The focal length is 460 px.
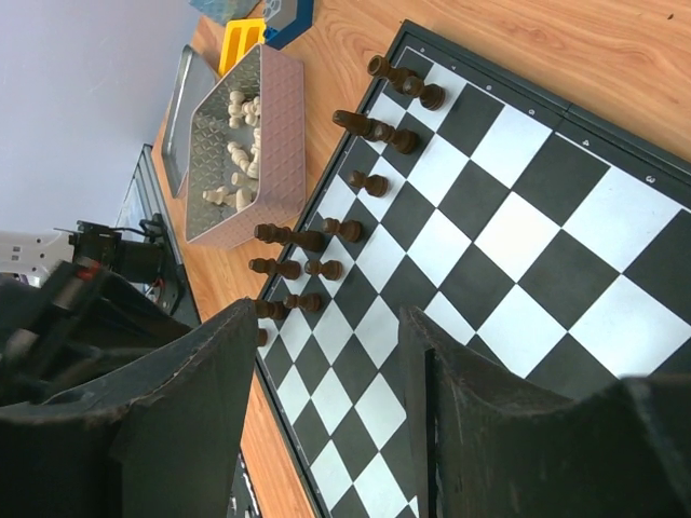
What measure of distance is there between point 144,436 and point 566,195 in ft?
0.720

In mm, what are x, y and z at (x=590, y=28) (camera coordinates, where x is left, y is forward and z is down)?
(-133, 249, -125)

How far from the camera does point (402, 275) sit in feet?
0.996

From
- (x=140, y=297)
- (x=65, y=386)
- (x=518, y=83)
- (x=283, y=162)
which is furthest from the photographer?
(x=283, y=162)

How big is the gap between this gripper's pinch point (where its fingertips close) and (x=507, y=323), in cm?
13.1

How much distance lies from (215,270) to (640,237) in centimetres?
47.6

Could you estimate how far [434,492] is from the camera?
0.274 feet

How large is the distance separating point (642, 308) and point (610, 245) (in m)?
0.031

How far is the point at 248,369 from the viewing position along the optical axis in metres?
0.133

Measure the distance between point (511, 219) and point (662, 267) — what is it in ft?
0.246

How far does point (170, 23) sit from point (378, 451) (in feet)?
2.536

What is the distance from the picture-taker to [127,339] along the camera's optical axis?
286mm

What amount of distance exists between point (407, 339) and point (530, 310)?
140 mm

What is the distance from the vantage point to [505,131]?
25.8 cm

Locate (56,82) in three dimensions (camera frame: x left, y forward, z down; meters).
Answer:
(0.480, 0.760, -0.293)

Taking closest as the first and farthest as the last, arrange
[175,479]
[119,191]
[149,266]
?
1. [175,479]
2. [149,266]
3. [119,191]

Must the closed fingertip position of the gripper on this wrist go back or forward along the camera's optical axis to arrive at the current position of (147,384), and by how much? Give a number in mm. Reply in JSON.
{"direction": "back", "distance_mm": 69}

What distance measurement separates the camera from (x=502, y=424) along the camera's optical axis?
0.157 ft

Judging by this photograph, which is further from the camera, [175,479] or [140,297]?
[140,297]

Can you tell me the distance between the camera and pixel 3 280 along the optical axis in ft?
0.825

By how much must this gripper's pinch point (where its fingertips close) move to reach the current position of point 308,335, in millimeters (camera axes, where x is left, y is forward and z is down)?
(24, 224, 44)

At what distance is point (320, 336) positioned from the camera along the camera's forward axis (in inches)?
14.25

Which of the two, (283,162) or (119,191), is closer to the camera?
(283,162)

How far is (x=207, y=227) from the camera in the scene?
543mm

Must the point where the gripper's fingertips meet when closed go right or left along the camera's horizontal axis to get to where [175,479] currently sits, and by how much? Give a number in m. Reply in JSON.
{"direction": "left", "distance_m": 0.022}

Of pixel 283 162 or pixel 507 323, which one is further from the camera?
pixel 283 162

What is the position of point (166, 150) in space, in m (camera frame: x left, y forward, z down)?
(0.296, 0.765, -0.180)
